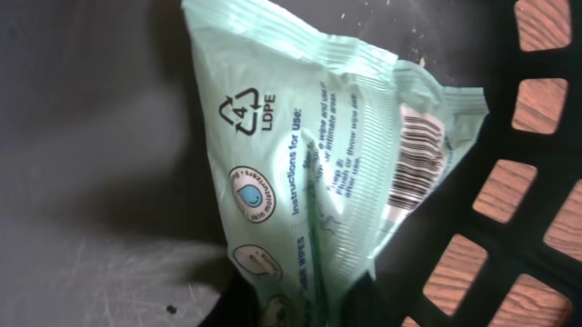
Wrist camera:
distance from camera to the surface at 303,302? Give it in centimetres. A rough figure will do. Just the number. 7
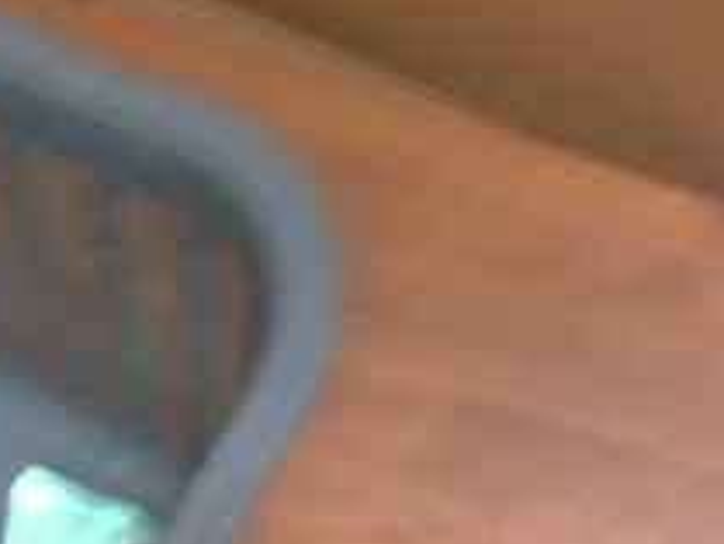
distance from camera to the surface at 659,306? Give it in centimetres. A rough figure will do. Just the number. 63
